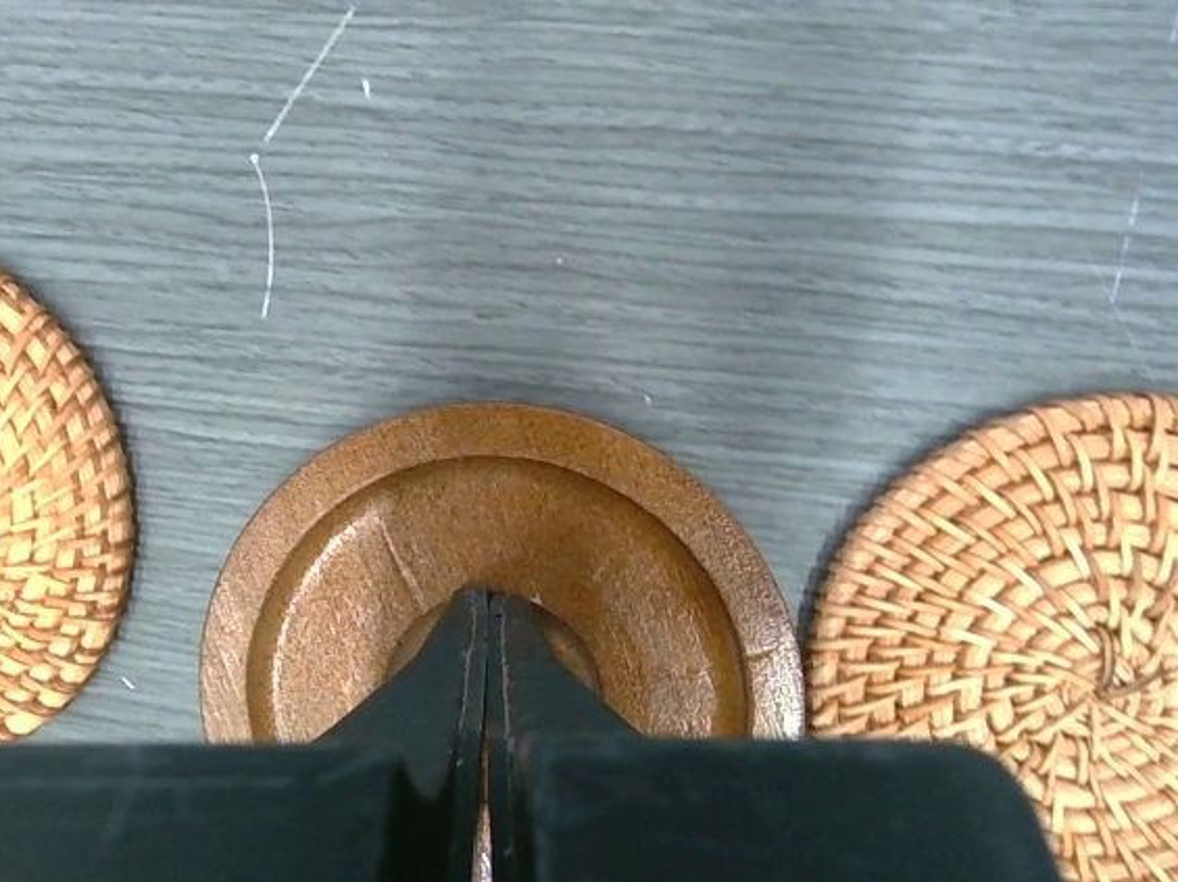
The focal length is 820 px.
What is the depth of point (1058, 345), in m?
0.14
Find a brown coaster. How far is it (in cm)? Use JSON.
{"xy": [532, 501], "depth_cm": 14.3}
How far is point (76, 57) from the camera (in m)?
0.15
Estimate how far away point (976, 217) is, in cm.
13.5
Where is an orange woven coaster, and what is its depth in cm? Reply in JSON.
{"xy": [999, 609], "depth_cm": 13.8}
